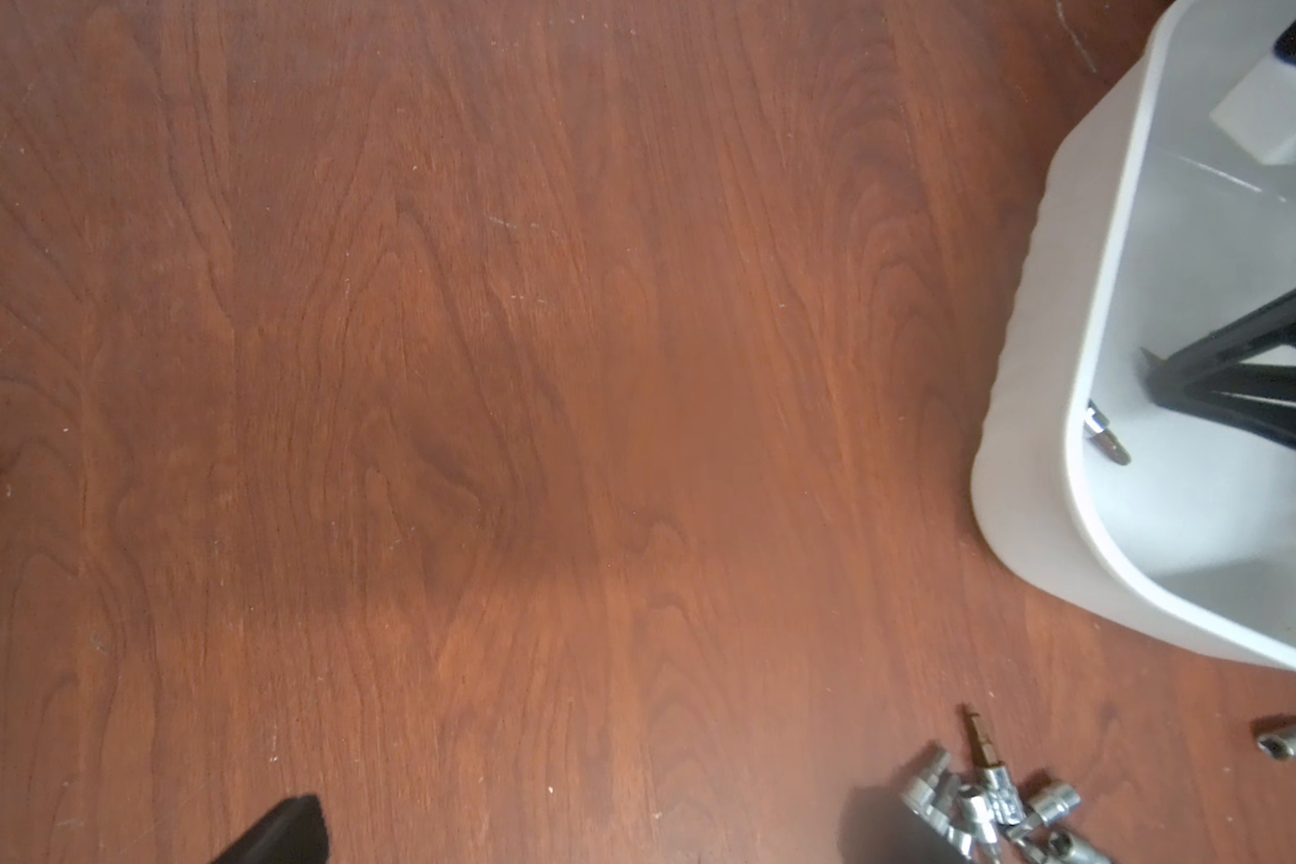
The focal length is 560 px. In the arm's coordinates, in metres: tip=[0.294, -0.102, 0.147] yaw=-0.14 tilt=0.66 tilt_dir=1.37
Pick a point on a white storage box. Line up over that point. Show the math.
White storage box: at (1226, 544)
Where the gripper would land: (578, 687)
Error right in the picture ~ 0.292 m
Error up in the picture ~ 0.055 m
Picture right, in the arm's axes = (cos(yaw), sin(yaw)) = (cos(-0.14), sin(-0.14)) = (0.990, -0.140)
Picture up, in the arm's axes = (-sin(yaw), cos(yaw)) = (0.140, 0.990)
Move = error right * picture right + error up * picture up = 0.292 * (0.990, -0.140) + 0.055 * (0.140, 0.990) = (0.297, 0.014) m
Goal = tip + move = (0.294, -0.102) + (0.297, 0.014) = (0.591, -0.088) m
Length of the move = sqrt(0.297**2 + 0.014**2) = 0.297 m
Lined up before moving (within 0.02 m)? 0.297 >= 0.02, so no
